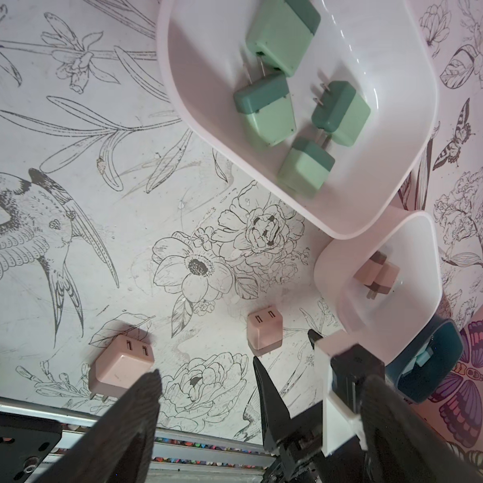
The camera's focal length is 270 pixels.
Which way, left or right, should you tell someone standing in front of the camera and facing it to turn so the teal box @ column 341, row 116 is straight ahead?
Left.
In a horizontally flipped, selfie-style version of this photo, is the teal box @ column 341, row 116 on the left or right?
Left.
